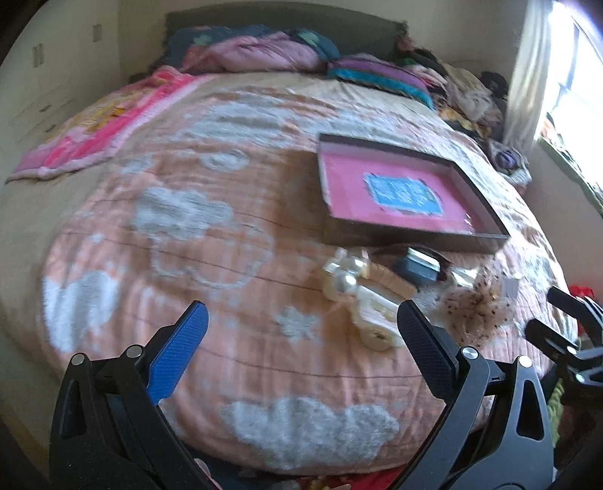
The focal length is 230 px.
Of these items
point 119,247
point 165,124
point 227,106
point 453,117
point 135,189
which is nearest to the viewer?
point 119,247

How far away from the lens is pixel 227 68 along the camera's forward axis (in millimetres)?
975

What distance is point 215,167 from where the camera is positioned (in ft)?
1.088

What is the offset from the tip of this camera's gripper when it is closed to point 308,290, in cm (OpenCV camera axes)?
(0.8, 1.3, 8.7)

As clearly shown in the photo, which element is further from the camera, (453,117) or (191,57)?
(453,117)

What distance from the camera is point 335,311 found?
0.207 m

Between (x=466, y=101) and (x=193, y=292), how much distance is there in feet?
6.422

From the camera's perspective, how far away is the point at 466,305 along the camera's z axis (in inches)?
7.83

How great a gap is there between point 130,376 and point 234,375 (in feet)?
0.433

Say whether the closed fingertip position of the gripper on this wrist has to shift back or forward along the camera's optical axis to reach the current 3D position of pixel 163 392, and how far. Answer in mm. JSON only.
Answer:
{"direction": "back", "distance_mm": 71}

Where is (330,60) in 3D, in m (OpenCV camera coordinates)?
(0.170, -1.025, 1.024)

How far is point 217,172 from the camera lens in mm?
324

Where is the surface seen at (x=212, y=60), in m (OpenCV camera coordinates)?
(-0.474, -0.960, 0.901)

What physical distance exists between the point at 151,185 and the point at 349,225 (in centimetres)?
29.0

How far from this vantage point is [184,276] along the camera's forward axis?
207 mm

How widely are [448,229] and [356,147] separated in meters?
0.217

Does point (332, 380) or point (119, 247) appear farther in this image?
point (119, 247)

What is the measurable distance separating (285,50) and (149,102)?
0.837 m

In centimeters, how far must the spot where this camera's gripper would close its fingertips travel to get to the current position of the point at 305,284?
9.1

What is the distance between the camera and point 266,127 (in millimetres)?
447

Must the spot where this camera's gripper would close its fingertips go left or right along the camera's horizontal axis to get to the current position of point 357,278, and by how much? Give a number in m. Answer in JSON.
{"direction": "right", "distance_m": 0.054}

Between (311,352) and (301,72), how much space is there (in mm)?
1392

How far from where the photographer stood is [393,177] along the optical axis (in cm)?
36.7

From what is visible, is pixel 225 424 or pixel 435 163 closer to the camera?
pixel 225 424

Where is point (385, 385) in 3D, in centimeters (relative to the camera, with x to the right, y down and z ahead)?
(7.5, 12.8, 16.6)

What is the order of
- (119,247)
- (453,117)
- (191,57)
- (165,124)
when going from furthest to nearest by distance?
(453,117), (191,57), (165,124), (119,247)

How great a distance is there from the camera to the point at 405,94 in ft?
3.240
